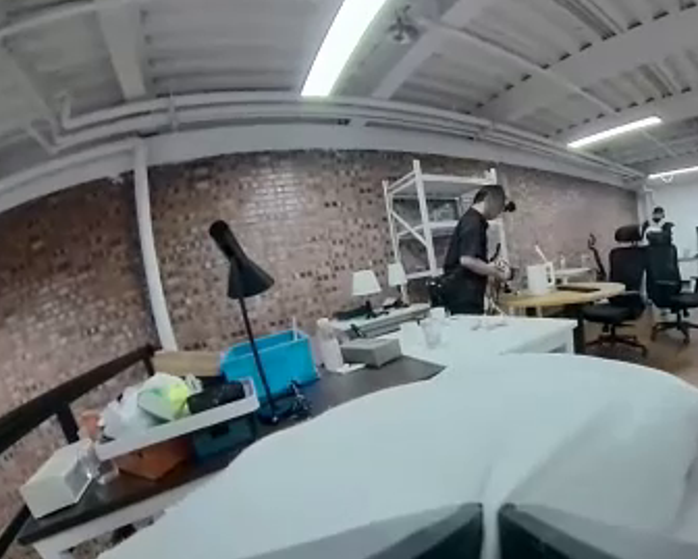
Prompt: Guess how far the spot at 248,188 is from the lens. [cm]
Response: 294 cm

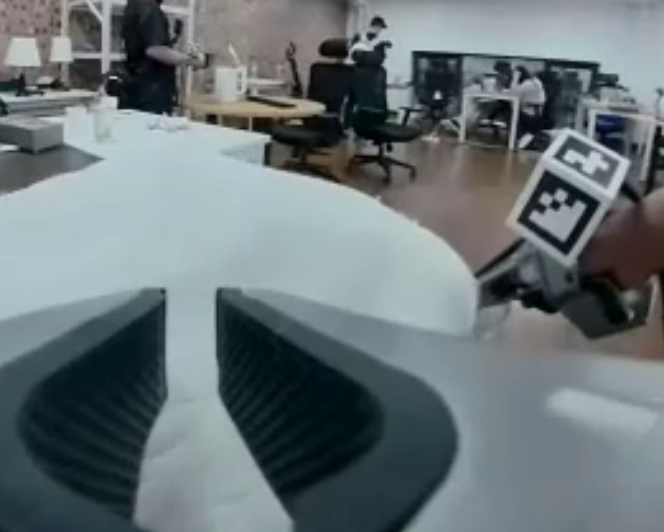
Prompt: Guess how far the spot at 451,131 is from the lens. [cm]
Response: 565 cm

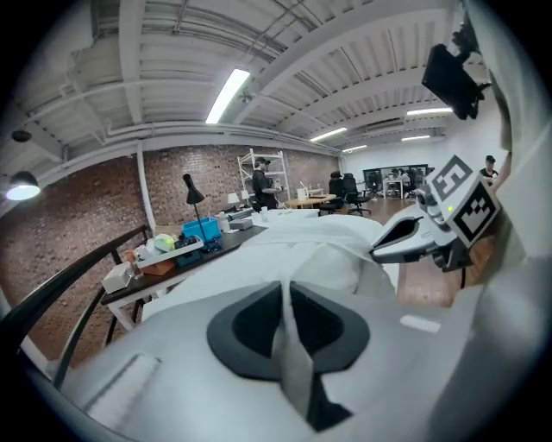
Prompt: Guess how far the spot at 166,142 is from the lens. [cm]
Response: 192 cm

